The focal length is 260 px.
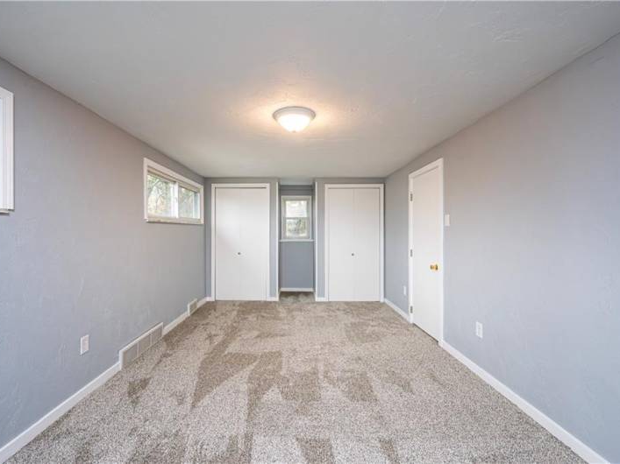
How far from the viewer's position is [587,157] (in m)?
1.54

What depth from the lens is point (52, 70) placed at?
58.7 inches

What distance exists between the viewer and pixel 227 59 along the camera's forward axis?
4.81 feet

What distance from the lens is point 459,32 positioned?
1.34 metres

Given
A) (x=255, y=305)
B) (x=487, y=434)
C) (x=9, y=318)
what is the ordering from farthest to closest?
(x=255, y=305)
(x=487, y=434)
(x=9, y=318)

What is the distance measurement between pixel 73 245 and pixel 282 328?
239 centimetres

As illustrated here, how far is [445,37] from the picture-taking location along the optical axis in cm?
136

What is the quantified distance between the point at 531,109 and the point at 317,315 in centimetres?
325

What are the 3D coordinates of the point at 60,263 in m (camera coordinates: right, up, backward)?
(-1.73, -0.22, -1.71)

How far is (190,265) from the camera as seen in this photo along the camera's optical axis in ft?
12.9

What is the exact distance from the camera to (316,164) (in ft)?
12.5

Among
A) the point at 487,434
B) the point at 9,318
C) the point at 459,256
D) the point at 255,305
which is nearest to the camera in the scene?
the point at 9,318

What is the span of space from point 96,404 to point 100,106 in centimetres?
223

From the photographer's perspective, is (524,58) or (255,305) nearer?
(524,58)

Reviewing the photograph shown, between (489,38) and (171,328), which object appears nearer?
(489,38)

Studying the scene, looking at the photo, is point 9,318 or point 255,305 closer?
point 9,318

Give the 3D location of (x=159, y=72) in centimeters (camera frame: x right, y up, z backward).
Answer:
(-93, 98, -155)

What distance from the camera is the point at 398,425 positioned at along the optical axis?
1.74 metres

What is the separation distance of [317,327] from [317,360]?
0.88m

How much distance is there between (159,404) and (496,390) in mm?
2561

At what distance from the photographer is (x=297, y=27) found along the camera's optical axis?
4.11 ft

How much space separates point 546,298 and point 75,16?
2992 millimetres

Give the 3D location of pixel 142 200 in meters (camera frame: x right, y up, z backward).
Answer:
(-1.79, 0.33, -2.69)
